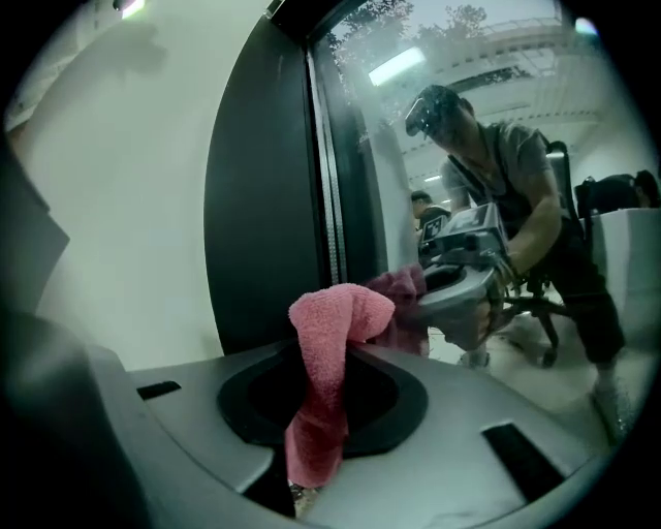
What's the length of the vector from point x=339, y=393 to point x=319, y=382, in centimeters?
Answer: Close to 1.5 centimeters.
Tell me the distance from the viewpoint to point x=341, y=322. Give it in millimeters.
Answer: It's 82 millimeters away.
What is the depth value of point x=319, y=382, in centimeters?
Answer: I'd say 7.8 centimeters.
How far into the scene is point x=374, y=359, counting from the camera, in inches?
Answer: 2.8 inches, roughly.
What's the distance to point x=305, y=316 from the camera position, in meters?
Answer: Somewhere near 0.084 meters.
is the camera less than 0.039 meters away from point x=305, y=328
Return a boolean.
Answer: False
